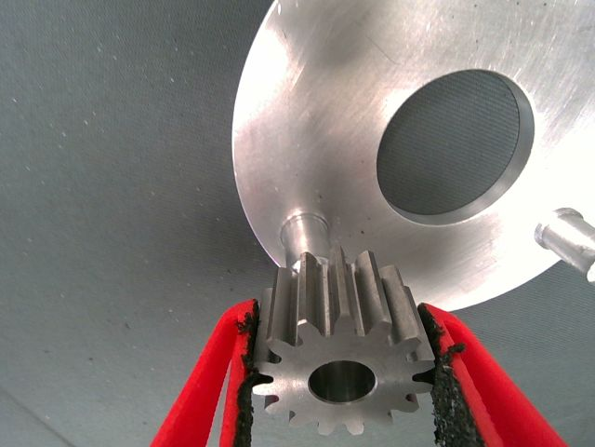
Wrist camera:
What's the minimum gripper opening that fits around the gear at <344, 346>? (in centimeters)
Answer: 3.8cm
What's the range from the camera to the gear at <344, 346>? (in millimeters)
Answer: 75mm
